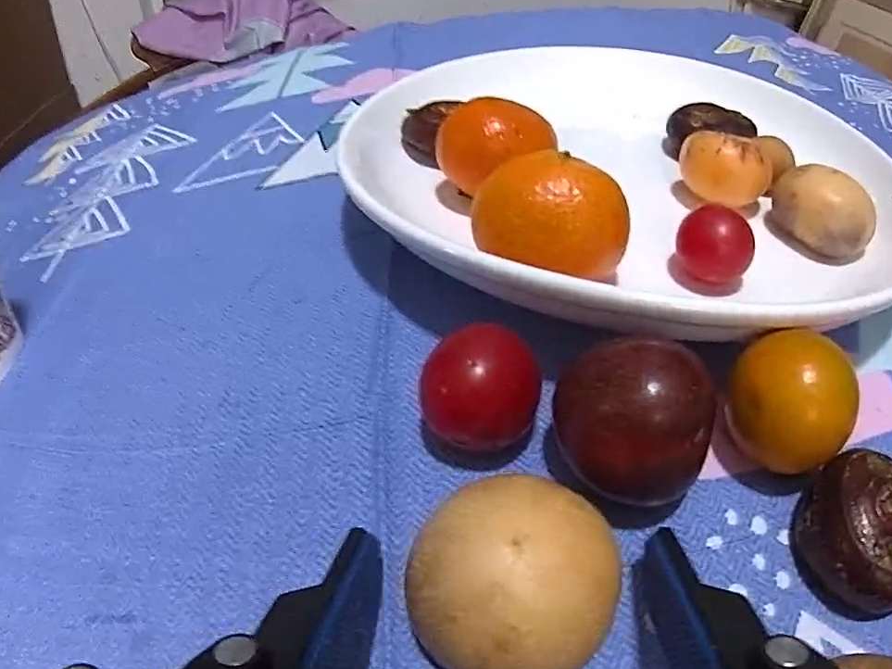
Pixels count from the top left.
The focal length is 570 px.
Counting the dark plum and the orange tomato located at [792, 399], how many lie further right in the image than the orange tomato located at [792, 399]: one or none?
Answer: none
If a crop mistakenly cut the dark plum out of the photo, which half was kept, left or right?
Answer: left
